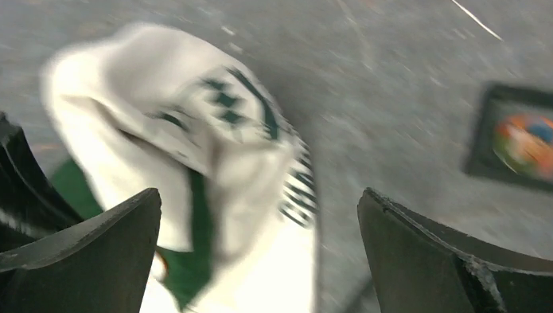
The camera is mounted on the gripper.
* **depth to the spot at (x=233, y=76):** 26.5 cm.
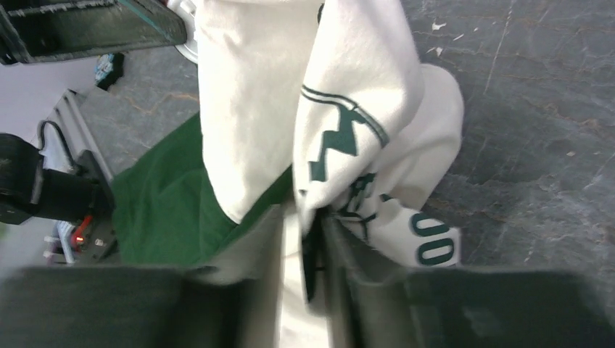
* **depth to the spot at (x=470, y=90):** 23.5 cm.
